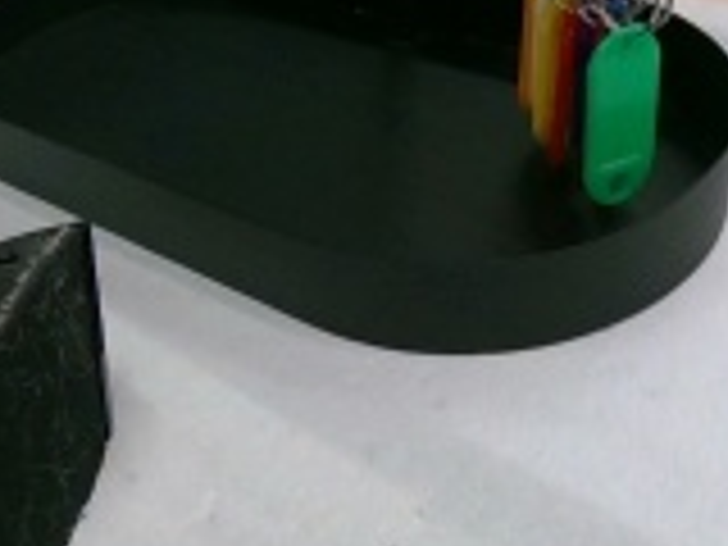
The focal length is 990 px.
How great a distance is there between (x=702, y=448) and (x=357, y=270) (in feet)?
0.291

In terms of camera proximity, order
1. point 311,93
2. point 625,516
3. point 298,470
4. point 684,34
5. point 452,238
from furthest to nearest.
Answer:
point 311,93, point 684,34, point 452,238, point 298,470, point 625,516

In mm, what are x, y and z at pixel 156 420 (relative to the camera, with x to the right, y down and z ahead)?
(-51, 37, 240)

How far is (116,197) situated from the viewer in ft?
0.954

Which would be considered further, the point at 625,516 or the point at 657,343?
the point at 657,343

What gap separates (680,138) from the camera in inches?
12.11

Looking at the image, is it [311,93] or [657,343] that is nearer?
[657,343]

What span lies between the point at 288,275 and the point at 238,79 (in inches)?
5.48

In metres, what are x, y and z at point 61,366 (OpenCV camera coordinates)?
(-0.030, 0.009, 0.097)

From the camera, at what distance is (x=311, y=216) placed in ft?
0.977

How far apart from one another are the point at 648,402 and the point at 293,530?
86 mm

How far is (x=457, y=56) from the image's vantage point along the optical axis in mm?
364

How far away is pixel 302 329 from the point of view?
261mm

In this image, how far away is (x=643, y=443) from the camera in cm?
21.8

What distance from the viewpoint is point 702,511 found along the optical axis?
0.202 metres

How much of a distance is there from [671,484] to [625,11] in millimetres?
126

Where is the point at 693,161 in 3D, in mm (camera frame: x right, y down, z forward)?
(98, -33, 298)

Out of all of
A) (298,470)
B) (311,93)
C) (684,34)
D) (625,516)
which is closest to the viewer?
(625,516)

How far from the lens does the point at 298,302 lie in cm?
26.0

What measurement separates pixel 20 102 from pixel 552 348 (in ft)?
0.769

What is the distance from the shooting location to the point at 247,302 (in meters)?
0.272

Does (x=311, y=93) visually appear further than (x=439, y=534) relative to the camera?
Yes

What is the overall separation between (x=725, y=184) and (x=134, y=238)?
0.168 metres
